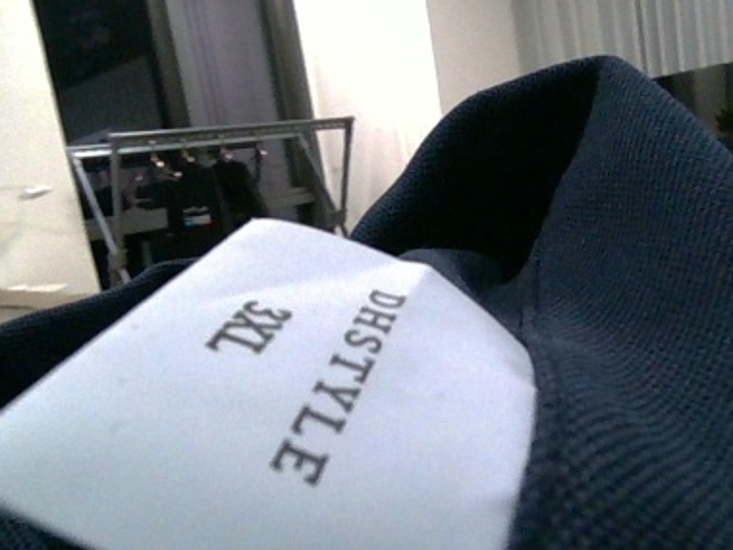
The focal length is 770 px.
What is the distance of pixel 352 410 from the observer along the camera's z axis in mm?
70

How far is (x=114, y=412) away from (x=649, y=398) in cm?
4.8

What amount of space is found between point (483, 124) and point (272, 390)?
0.050 meters

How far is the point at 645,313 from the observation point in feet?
0.232

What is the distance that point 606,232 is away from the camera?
7.9cm

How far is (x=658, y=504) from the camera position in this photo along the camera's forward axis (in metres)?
0.061

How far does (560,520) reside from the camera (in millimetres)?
61

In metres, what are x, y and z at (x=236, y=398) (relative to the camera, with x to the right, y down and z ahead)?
(-0.012, 0.011, 0.071)

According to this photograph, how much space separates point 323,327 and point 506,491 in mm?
23

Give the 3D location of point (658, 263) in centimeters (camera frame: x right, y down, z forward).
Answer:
(2.8, -0.1, 7.3)

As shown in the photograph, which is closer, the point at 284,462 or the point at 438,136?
the point at 284,462

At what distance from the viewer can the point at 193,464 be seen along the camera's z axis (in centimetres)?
6.7

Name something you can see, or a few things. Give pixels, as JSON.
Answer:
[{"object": "clothes rack", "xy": [232, 132]}]

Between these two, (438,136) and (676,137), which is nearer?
(676,137)

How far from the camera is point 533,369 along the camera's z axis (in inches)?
2.79

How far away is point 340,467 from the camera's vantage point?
0.066 m

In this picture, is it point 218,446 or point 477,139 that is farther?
point 477,139
